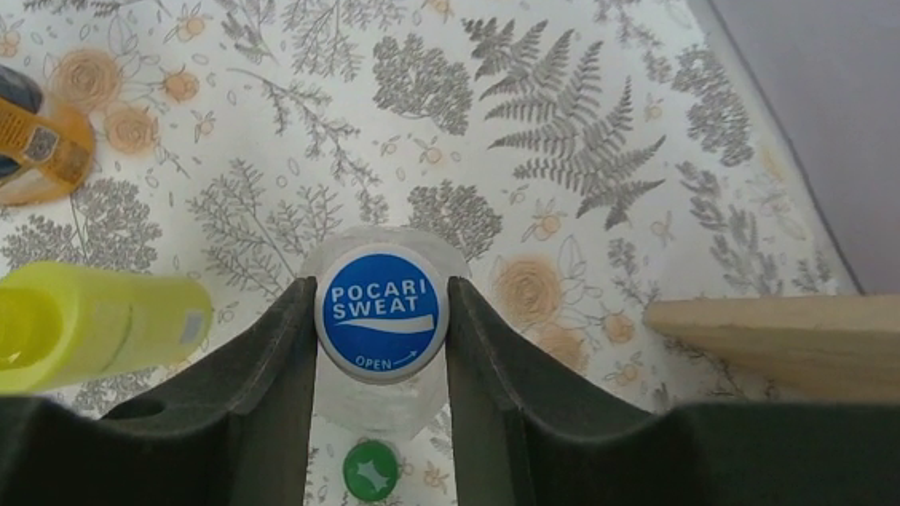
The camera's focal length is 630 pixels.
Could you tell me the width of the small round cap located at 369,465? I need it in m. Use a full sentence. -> The real-world width of the small round cap located at 369,465 is close to 0.030 m.
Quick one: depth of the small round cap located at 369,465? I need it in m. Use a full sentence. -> In this image, the depth of the small round cap located at 369,465 is roughly 0.334 m.
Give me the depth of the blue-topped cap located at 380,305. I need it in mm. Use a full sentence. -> The blue-topped cap located at 380,305 sits 128 mm from the camera.
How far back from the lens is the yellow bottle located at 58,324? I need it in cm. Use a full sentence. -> The z-distance from the camera to the yellow bottle located at 58,324 is 18.4 cm.
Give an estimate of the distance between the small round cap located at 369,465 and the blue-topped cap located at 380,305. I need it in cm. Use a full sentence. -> The actual distance between the small round cap located at 369,465 and the blue-topped cap located at 380,305 is close to 23.6 cm.
